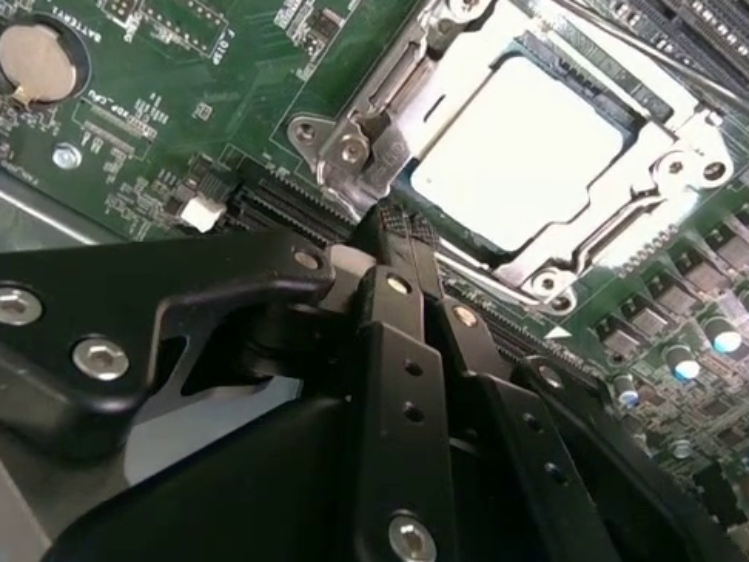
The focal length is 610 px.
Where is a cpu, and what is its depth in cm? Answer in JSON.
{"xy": [521, 140], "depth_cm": 15.3}
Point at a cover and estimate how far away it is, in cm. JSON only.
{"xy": [386, 140], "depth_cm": 15.7}
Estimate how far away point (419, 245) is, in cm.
14.6
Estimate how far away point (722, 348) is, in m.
0.185
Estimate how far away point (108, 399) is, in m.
0.066
